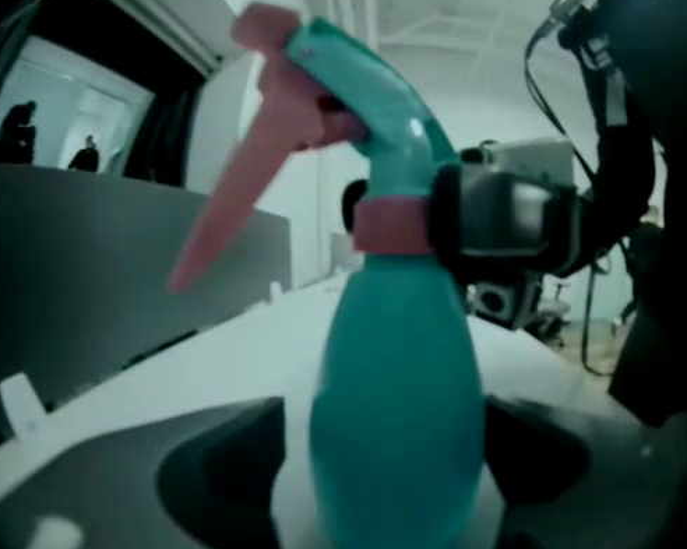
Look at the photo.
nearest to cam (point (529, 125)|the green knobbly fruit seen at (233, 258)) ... Not in the image.
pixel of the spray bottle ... (395, 412)
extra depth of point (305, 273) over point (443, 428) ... 1377 mm.
